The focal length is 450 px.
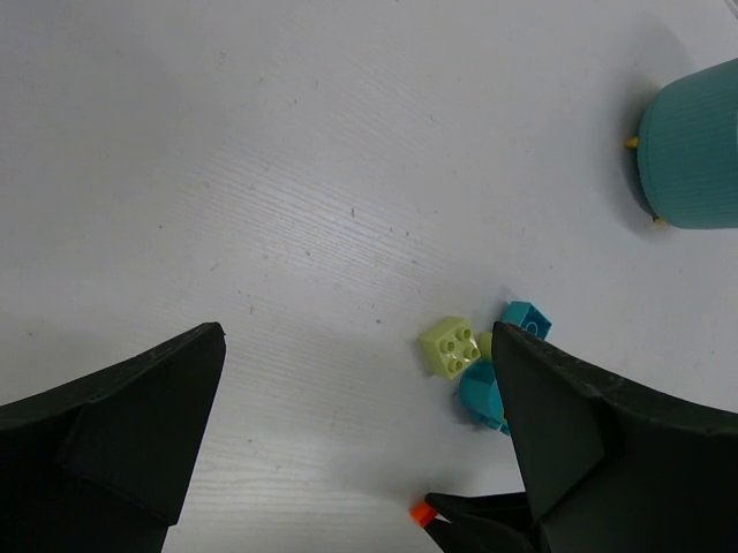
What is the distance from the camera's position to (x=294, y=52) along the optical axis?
266 mm

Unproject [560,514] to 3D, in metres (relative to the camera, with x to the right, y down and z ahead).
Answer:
(0.041, 0.050, 0.097)

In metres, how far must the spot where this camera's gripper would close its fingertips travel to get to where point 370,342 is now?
0.152

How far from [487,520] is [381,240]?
0.185 m

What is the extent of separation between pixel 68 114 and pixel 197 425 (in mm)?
175

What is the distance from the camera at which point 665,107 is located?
397 millimetres

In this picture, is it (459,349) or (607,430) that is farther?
(459,349)

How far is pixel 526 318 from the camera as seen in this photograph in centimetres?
34.6

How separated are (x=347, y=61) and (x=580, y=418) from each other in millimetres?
264

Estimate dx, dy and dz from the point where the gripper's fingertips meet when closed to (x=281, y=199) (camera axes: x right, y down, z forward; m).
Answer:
(-0.047, -0.065, 0.116)

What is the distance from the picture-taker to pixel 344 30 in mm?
281

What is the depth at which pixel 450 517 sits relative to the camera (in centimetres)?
29.6

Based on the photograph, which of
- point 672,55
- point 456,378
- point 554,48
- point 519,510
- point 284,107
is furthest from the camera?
point 672,55

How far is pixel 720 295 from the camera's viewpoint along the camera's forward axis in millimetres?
535

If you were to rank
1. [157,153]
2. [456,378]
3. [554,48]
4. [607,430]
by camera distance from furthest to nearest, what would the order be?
[554,48] → [456,378] → [157,153] → [607,430]

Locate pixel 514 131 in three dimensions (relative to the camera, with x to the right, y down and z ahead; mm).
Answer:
(113, -120, 357)

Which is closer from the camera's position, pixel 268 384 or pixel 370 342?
pixel 268 384

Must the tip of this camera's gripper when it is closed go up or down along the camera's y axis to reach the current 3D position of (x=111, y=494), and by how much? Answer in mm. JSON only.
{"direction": "down", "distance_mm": 26}

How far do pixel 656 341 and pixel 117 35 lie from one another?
0.525m

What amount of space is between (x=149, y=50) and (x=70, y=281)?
0.405ft

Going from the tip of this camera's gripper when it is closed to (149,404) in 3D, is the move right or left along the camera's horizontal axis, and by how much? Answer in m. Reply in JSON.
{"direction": "left", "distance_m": 0.045}

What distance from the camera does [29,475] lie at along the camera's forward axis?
6.7 cm

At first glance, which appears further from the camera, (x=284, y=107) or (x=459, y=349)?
(x=459, y=349)

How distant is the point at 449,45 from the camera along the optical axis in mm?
322

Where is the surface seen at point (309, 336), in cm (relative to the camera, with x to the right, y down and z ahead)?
(-3.9, 3.3, 27.8)

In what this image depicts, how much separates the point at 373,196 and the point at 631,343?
1.053 ft

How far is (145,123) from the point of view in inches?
9.01
